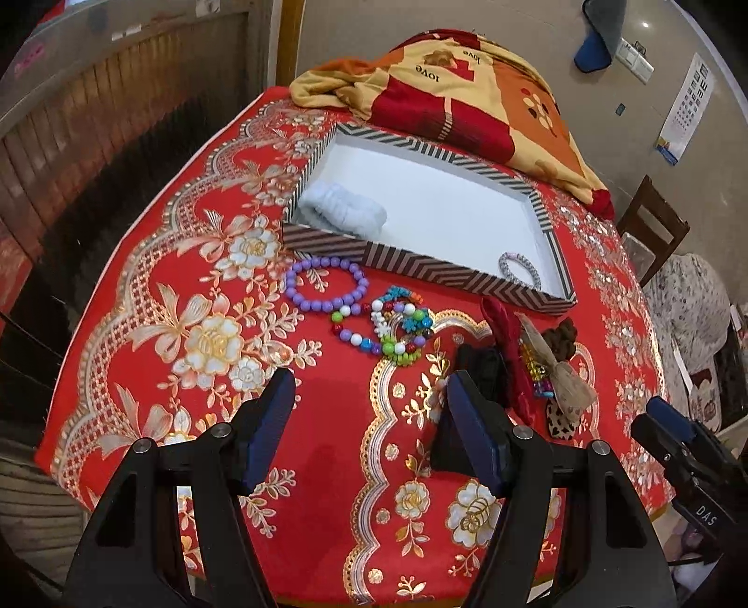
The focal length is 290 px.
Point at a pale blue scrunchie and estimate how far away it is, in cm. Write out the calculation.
Pixel: (344, 211)
Opposite edges: (303, 191), (382, 227)
Size in the image = √((382 − 303)² + (227 − 191)²) = 87 px
Actual size ≈ 8.2 cm
Distance from the camera = focal length × actual size / size in the image = 290 × 8.2 / 87 = 27.3 cm
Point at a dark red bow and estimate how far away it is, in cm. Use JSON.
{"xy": [503, 328], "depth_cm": 21.1}
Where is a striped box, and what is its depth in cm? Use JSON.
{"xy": [412, 269], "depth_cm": 26.5}
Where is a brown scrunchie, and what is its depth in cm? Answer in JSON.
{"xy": [559, 335], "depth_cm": 26.1}
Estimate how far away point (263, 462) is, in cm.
7.5
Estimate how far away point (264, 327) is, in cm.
22.4
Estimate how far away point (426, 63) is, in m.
0.456
